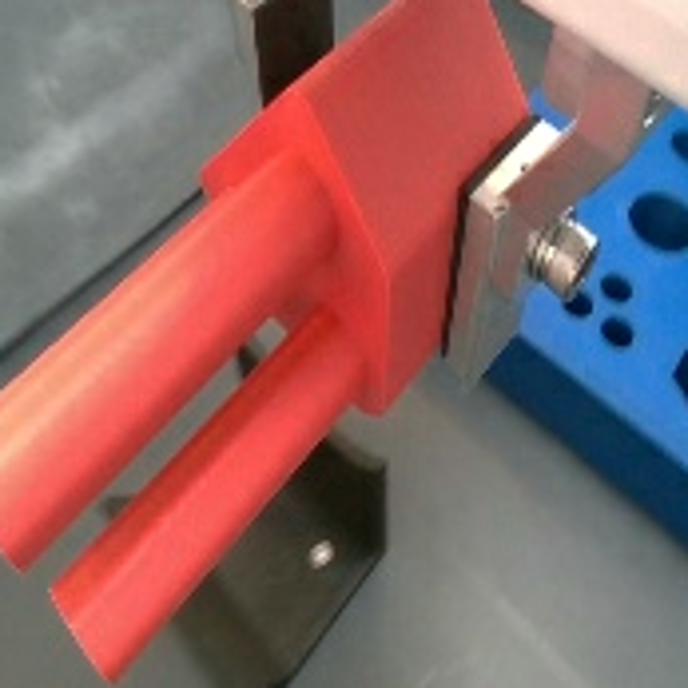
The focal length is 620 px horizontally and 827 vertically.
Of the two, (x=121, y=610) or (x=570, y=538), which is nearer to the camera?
(x=121, y=610)

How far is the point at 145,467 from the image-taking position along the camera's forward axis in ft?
1.294

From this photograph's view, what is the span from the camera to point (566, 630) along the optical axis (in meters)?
0.330

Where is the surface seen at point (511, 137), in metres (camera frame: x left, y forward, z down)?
(-0.034, 0.128, -0.032)

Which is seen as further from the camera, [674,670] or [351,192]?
[674,670]

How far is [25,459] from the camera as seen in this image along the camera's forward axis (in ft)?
0.298

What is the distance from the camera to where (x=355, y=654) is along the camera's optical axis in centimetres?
33.1

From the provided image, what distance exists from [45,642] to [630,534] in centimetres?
33.5

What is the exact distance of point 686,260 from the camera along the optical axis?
384 mm

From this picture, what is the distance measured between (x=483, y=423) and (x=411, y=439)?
0.153 feet

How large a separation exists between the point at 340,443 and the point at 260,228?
0.222 meters

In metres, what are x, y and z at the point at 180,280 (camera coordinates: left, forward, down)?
(0.027, 0.103, -0.008)

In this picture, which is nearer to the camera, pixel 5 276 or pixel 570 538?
pixel 570 538

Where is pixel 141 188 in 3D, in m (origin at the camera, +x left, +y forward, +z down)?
(0.158, 0.487, -0.091)

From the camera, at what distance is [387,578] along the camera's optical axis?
34.9 centimetres

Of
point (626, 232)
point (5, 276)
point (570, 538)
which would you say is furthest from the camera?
point (5, 276)

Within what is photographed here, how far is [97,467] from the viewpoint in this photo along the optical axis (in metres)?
0.096

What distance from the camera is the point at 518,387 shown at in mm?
388

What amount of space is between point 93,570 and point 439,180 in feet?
0.270

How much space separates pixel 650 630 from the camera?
1.073 ft

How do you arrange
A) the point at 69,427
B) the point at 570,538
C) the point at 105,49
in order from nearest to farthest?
the point at 69,427 < the point at 570,538 < the point at 105,49

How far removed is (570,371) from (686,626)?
11.8 cm

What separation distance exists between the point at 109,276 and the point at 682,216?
1.352ft
